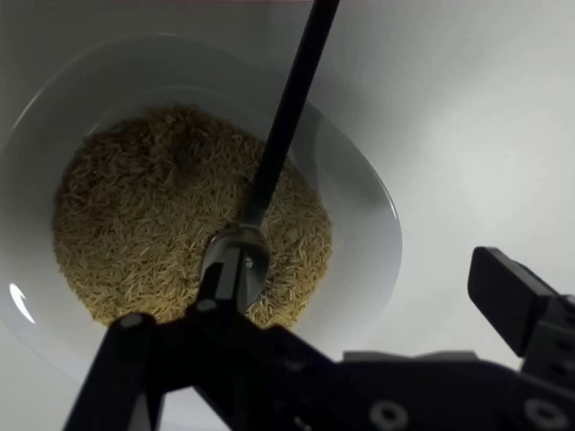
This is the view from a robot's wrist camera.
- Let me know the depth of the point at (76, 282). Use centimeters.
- Roughly 26 cm.
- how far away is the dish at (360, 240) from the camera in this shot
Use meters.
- Roughly 0.27 m.
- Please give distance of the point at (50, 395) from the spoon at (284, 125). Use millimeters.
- Roughly 261 mm.
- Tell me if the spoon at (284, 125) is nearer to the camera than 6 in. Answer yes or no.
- No.
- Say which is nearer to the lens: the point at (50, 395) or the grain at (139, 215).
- The grain at (139, 215).
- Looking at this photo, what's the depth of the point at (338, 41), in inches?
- Roughly 9 in.
